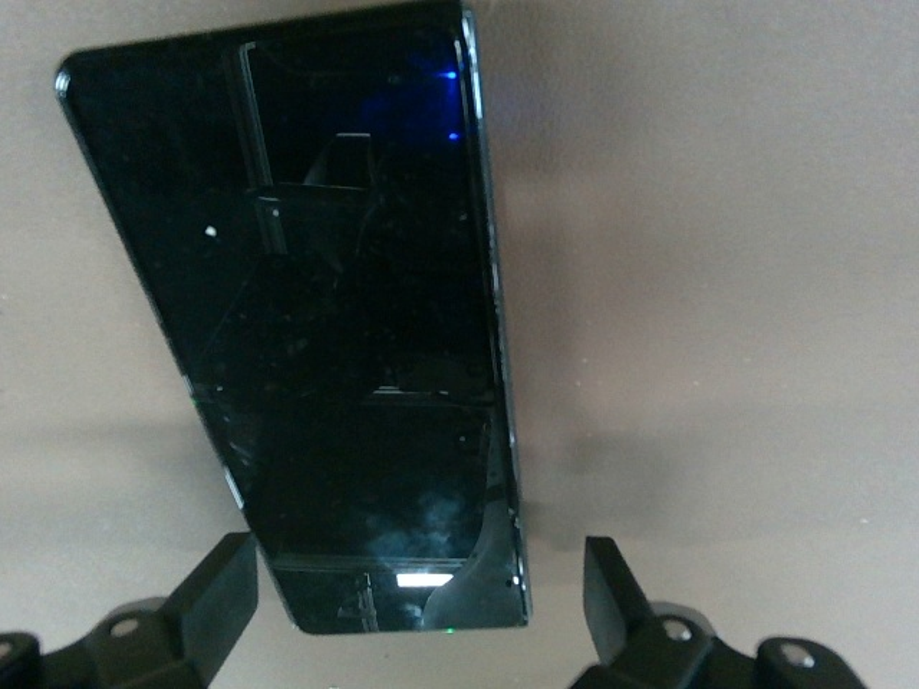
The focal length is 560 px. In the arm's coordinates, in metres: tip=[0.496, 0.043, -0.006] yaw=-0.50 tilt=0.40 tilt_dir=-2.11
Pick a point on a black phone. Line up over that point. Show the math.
Black phone: at (292, 168)
Spot straight below the gripper: (426, 548)
Error right in the picture ≈ -0.018 m
Error up in the picture ≈ 0.113 m
Picture right, in the arm's axes = (cos(yaw), sin(yaw)) = (cos(-0.50), sin(-0.50)) = (0.878, -0.479)
Picture up, in the arm's axes = (-sin(yaw), cos(yaw)) = (0.479, 0.878)
Move = error right × picture right + error up × picture up = -0.018 × (0.878, -0.479) + 0.113 × (0.479, 0.878) = (0.038, 0.108) m
New position = tip + move = (0.496, 0.043) + (0.038, 0.108) = (0.534, 0.151) m
Distance to move = √(0.038² + 0.108²) = 0.114 m
Lined up already (within 0.02 m)? 0.114 ≥ 0.02, so no
